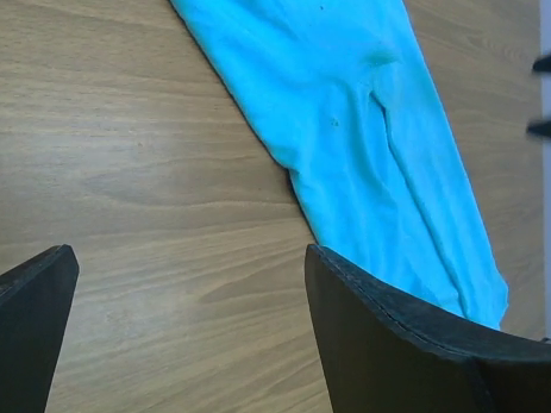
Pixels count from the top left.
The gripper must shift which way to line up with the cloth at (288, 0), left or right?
right

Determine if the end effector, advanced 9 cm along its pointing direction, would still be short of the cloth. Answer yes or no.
yes

